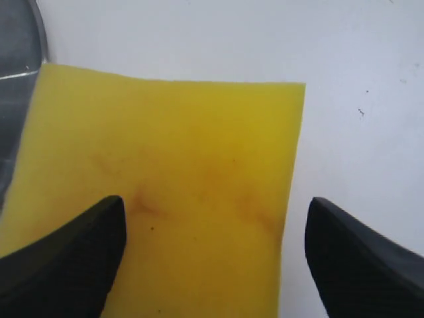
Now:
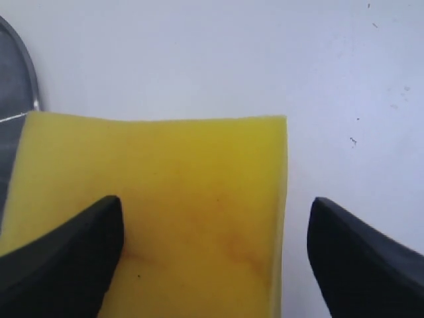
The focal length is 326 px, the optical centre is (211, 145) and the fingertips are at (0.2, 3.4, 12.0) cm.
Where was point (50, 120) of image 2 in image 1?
[64, 73]
